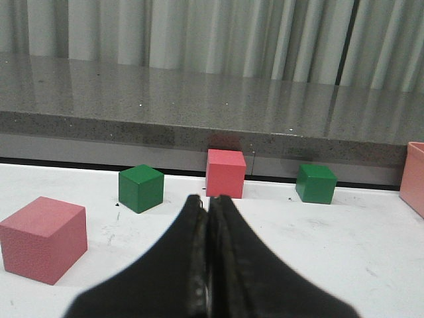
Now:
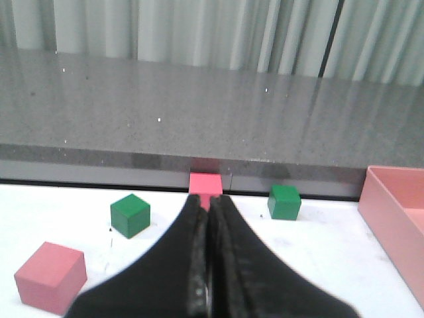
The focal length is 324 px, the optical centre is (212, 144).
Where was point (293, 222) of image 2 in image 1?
[327, 205]
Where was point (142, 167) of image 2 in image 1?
[154, 143]
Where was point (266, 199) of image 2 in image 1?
[294, 184]
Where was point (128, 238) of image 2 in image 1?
[138, 212]
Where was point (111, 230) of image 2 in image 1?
[118, 205]
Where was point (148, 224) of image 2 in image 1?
[161, 202]
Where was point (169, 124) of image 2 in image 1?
[184, 107]
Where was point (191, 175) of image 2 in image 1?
[210, 150]
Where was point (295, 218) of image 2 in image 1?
[330, 202]
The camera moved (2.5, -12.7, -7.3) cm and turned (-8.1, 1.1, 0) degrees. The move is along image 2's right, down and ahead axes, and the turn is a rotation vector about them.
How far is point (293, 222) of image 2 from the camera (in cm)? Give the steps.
Same point in image 1: (327, 205)
Lens distortion: small
Without the rotation = (327, 205) rotated by (8.1, -1.1, 0) degrees = (318, 158)
Disparity in y = 158 - 222 = -64 px
Pixels from centre = 158 - 144 = 14 px
Depth = (focal length * move down - pixels from centre * move ahead) / disparity = (324 * (-12.7) - 14 * (-7.3)) / (-64) = (-4114.8 - (-102.2)) / (-64) = -4012.6 / (-64) = 62.7 cm
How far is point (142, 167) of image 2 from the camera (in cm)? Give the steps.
Same point in image 1: (154, 143)
Lens distortion: small
Without the rotation = (154, 143) rotated by (8.1, -1.1, 0) degrees = (147, 97)
Disparity in y = 97 - 167 = -70 px
Pixels from centre = 97 - 144 = -47 px
Depth = (focal length * move down - pixels from centre * move ahead) / disparity = (324 * (-12.7) - (-47) * (-7.3)) / (-70) = (-4114.8 - 343.1) / (-70) = -4457.9 / (-70) = 63.7 cm
